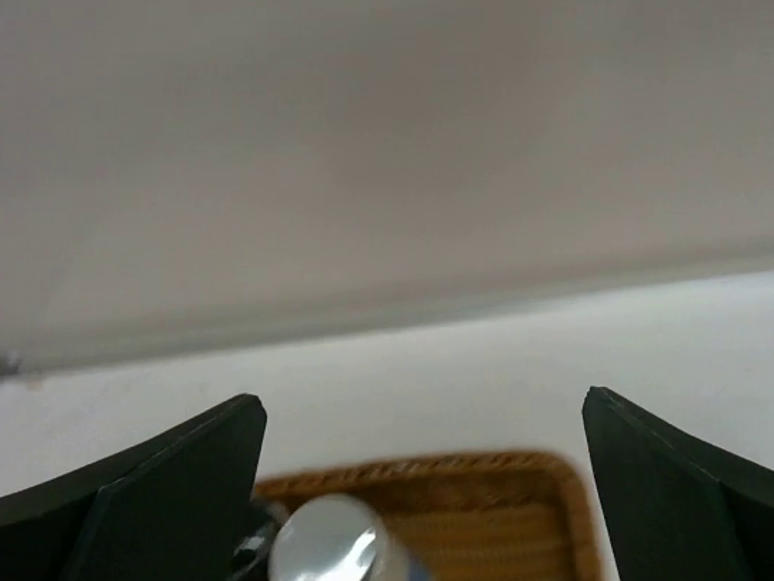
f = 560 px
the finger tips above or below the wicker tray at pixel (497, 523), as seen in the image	above
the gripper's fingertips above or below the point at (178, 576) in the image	above
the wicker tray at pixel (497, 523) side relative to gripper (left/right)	right
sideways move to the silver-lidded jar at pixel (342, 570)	left: 0.043 metres
